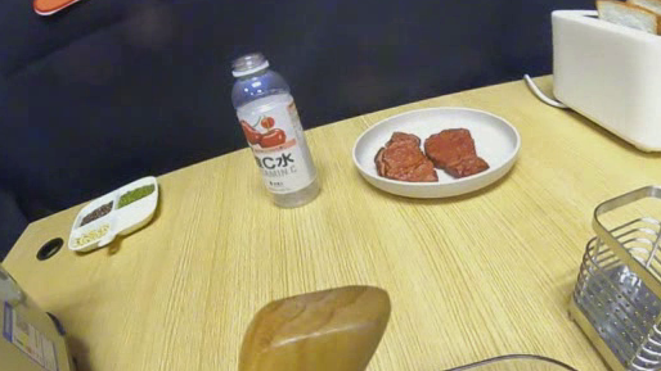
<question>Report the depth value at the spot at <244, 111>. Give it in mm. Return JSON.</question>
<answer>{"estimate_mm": 421}</answer>
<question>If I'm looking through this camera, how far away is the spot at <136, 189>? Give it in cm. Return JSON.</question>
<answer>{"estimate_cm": 62.8}</answer>
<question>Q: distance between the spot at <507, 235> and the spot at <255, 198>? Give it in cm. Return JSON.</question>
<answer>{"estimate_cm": 31.7}</answer>
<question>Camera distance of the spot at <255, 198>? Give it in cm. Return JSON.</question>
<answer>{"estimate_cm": 53.2}</answer>
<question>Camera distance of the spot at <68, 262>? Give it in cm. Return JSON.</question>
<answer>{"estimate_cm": 51.2}</answer>
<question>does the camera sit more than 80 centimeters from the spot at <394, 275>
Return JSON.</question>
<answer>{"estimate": false}</answer>
